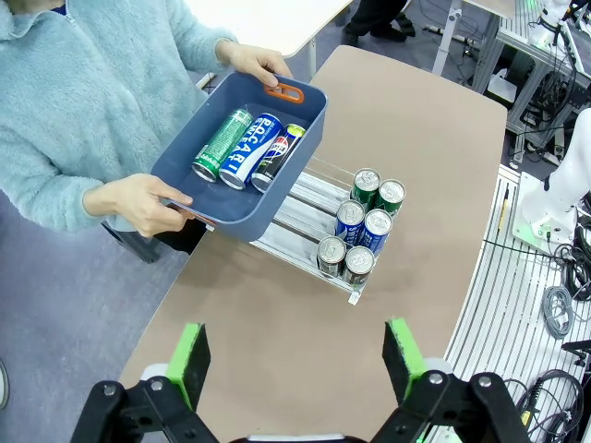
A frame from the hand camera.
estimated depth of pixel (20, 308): 159.2 cm.
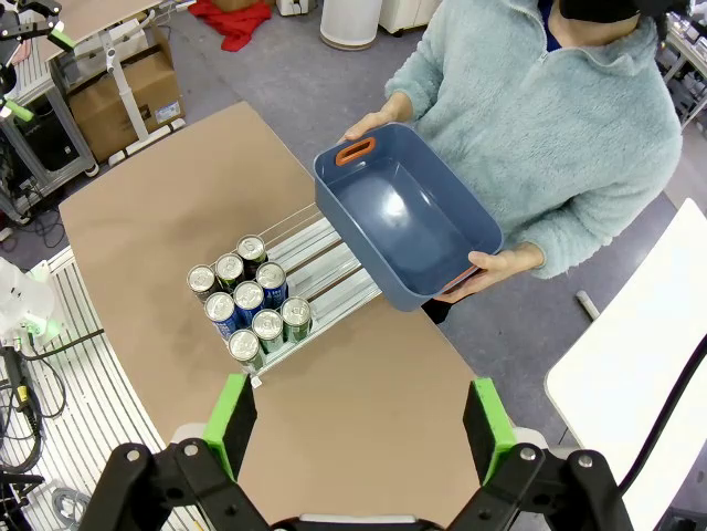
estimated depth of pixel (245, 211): 88.4 cm.
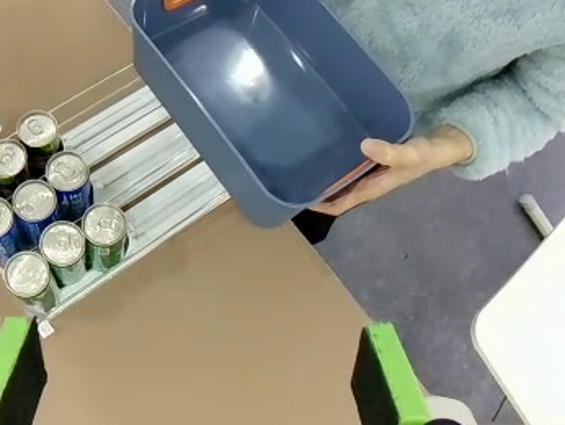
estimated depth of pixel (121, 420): 70.5 cm.
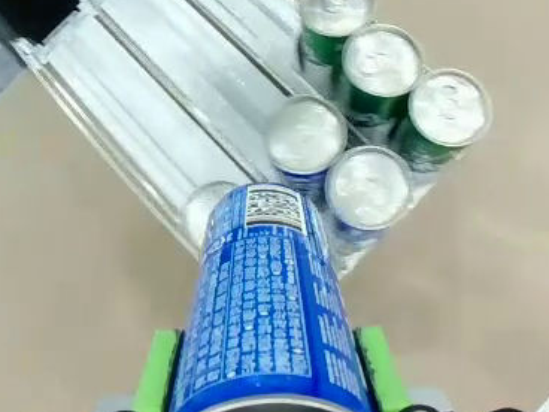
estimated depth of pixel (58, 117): 50.3 cm.
